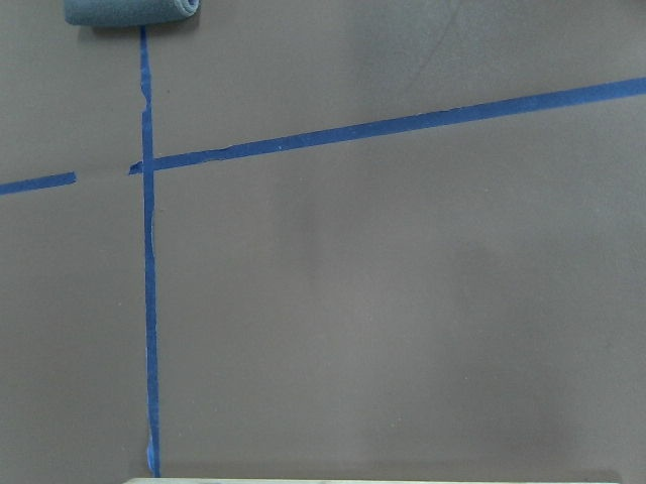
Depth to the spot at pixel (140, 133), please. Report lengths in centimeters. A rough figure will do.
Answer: 38 cm
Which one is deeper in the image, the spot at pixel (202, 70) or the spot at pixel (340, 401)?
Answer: The spot at pixel (202, 70)
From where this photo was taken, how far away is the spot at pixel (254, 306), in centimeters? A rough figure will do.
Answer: 34 cm
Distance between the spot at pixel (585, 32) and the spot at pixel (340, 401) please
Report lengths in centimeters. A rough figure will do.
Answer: 28 cm
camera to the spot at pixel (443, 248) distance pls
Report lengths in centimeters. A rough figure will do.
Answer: 30 cm
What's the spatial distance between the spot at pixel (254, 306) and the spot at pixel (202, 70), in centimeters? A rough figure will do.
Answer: 19 cm
